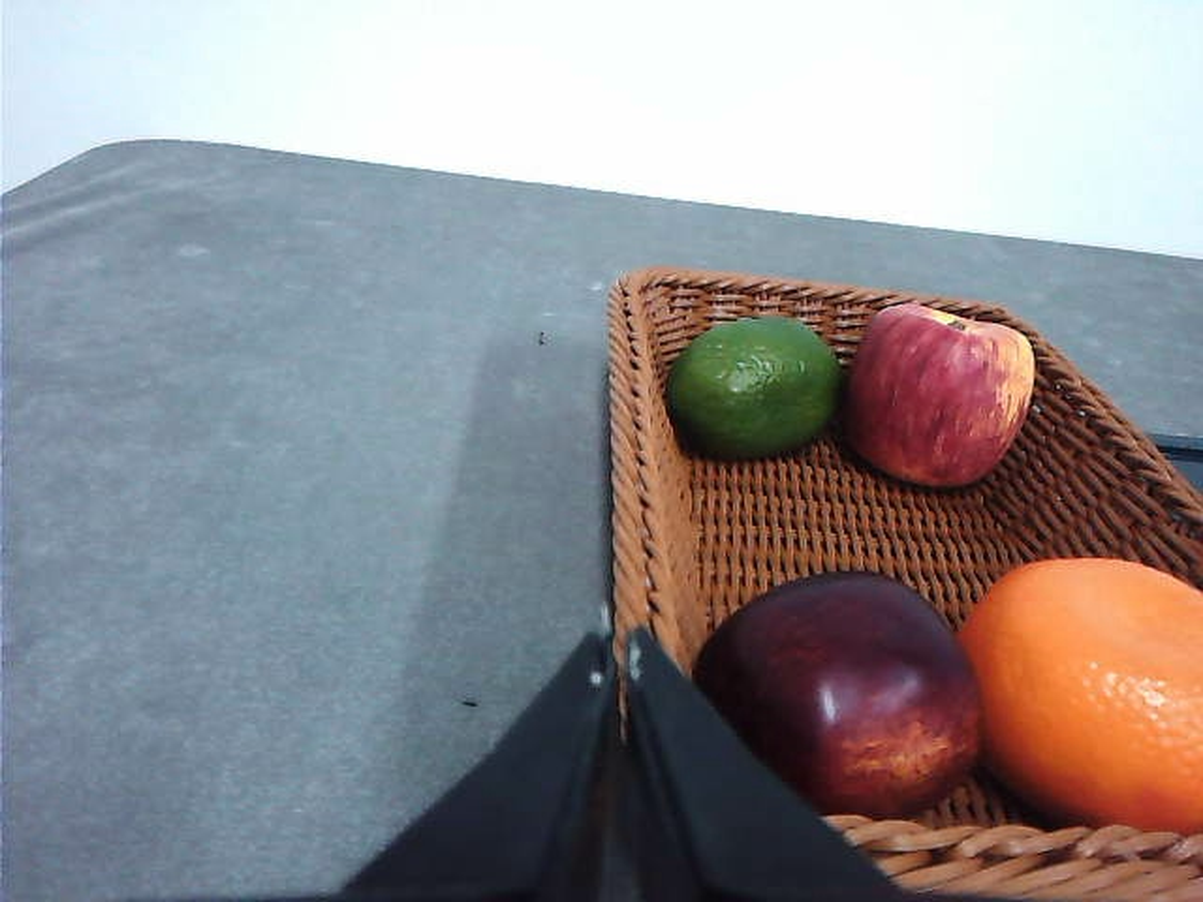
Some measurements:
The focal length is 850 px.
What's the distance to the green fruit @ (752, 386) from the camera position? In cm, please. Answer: Roughly 33.3 cm
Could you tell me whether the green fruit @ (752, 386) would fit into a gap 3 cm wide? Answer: Nope
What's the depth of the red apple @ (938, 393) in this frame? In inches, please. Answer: Roughly 12.8 in
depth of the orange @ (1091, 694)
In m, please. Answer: Roughly 0.203 m
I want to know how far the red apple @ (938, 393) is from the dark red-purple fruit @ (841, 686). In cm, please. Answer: Roughly 17.0 cm
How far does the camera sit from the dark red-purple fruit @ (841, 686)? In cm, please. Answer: Roughly 19.0 cm
